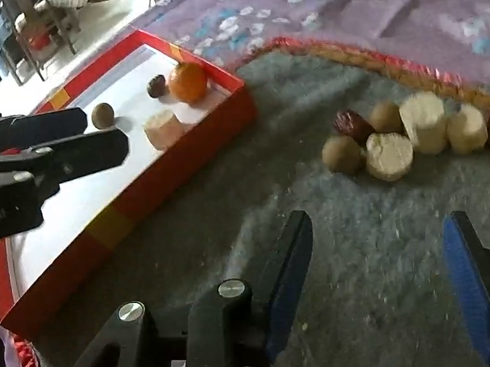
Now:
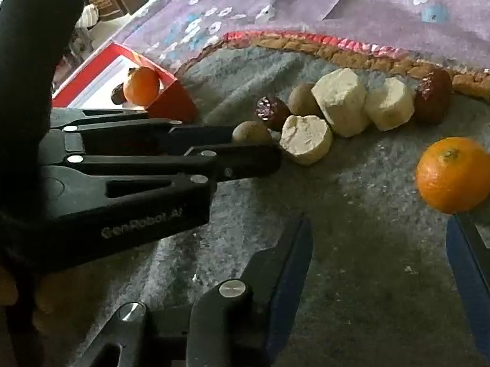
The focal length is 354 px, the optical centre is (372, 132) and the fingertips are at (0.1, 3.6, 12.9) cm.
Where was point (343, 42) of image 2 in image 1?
[407, 64]
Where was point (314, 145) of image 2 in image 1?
[405, 163]
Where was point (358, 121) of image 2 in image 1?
[439, 143]
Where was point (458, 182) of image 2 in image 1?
out of view
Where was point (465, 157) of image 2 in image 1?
out of view
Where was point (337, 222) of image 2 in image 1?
[429, 230]
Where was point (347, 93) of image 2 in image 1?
[438, 118]
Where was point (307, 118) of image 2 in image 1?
[390, 136]
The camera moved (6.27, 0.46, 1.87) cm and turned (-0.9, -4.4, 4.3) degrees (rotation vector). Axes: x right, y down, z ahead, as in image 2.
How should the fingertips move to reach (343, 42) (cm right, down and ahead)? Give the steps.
In image 1: (407, 64)
Lens distortion: small
With the camera's turn undone = (407, 64) rotated by (0.9, 4.4, -4.3) degrees = (429, 54)
Parallax in x = 429 - 343 = 86 px
Pixels from centre = 429 - 372 = 57 px
Depth = (focal length · move right - pixels from centre · move ahead) / parallax = (354 · 6.27 - 57 · 1.87) / 86 = (2219.58 - 106.59) / 86 = 2112.99 / 86 = 24.6 cm
Right of the camera ≈ -2.1 cm
Down from the camera ≈ -6.4 cm
From the fingertips = (right, down, depth) - fingertips = (-2.1, -6.4, 24.6) - (0.1, 3.6, 12.9) = (-2.2, -10.0, 11.7) cm
Between the fingers? no
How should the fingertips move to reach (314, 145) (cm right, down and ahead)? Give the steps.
In image 1: (405, 163)
Lens distortion: small
With the camera's turn undone = (405, 163) rotated by (0.9, 4.4, -4.3) degrees = (435, 154)
Parallax in x = 435 - 314 = 121 px
Pixels from centre = 435 - 372 = 63 px
Depth = (focal length · move right - pixels from centre · move ahead) / parallax = (354 · 6.27 - 63 · 1.87) / 121 = (2219.58 - 117.81) / 121 = 2101.77 / 121 = 17.4 cm
Right of the camera = (x - centre x) · depth / focal length = (314 - 372) · 17.4 / 354 = -2.9 cm
Down from the camera = (y - centre y) · depth / focal length = (145 - 132) · 17.4 / 354 = 0.6 cm
From the fingertips = (right, down, depth) - fingertips = (-2.9, 0.6, 17.4) - (0.1, 3.6, 12.9) = (-3.0, -3.0, 4.5) cm
Between the fingers? no
